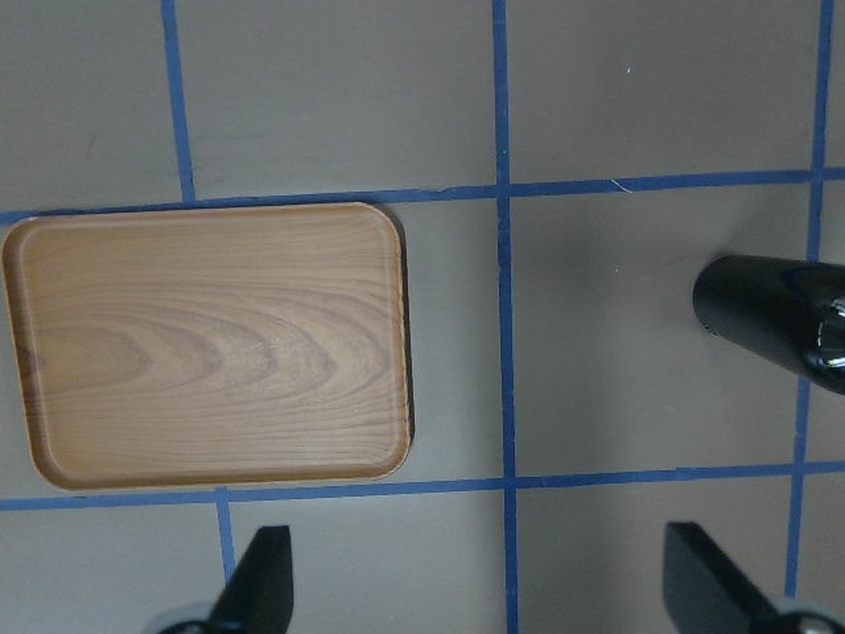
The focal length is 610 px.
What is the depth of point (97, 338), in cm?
49.1
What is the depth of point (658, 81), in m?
0.460
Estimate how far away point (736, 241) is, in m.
0.481
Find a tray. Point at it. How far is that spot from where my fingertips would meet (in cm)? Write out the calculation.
Where the fingertips would meet: pixel (473, 539), depth ≈ 16.0 cm
Tray: pixel (218, 346), depth ≈ 49.2 cm
Ahead = object depth − fingertip depth = 49.2 − 16.0 = 33.2 cm
Right of the fingertips ≈ -17.9 cm
Down from the fingertips ≈ -3.5 cm
Straight-line distance = √(ahead² + right² + down²) = √(33.2² + (-17.9)² + (-3.5)²) = 37.9 cm
